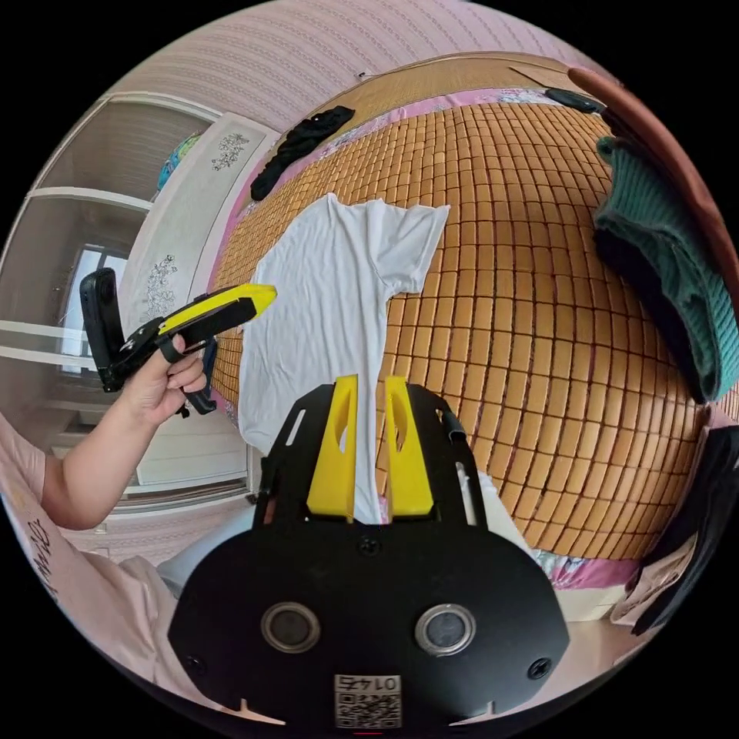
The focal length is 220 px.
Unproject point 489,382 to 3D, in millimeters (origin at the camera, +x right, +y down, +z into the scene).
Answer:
(133, 6, 214)

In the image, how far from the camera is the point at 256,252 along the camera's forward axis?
60.2cm

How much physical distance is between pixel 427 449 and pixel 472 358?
0.186 m

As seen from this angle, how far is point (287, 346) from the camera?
0.420 meters

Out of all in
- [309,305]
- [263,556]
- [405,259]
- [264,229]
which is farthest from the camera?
[264,229]

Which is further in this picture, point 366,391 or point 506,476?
point 366,391

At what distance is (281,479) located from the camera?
0.214ft

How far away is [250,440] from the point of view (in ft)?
1.681

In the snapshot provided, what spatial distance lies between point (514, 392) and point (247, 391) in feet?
1.857

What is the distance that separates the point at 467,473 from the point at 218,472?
1.842 meters

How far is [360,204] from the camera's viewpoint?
34.3 centimetres

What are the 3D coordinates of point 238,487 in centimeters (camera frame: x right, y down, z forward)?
(-106.9, 91.1, 146.7)

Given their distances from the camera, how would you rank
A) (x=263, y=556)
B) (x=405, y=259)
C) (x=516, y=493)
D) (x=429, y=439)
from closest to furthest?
1. (x=263, y=556)
2. (x=429, y=439)
3. (x=516, y=493)
4. (x=405, y=259)

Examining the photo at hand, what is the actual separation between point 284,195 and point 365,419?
0.792m

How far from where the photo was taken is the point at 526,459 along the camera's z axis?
0.184 m

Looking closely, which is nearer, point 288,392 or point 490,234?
point 490,234

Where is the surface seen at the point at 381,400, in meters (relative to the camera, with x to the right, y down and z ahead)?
(0.020, 0.032, 0.297)

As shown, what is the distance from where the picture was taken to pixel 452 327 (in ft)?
0.794

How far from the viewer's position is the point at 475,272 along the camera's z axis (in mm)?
228

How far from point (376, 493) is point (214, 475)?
65.21 inches

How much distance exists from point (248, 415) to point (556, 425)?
610 millimetres

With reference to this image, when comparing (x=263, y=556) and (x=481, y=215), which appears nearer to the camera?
(x=263, y=556)

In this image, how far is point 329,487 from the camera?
63mm
